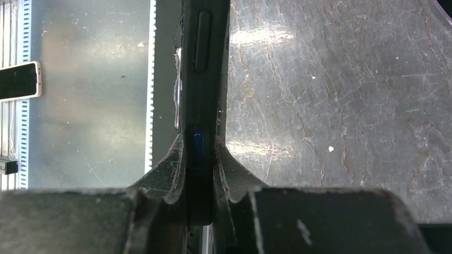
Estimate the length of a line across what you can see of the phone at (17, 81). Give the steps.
Physical size ≈ 7.7 cm
Endpoints: (16, 66), (20, 98)
Size in the image = √((20 − 16)² + (98 − 66)²) = 32 px
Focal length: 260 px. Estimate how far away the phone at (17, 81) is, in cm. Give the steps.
Distance from the camera = focal length × physical size / size in the image = 260 × 7.7 / 32 = 62.6 cm
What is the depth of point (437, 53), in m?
0.298
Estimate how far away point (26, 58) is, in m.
0.608
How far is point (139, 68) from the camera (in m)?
0.471
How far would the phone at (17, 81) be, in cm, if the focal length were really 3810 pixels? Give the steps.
Distance from the camera = focal length × physical size / size in the image = 3810 × 7.7 / 32 = 916.8 cm
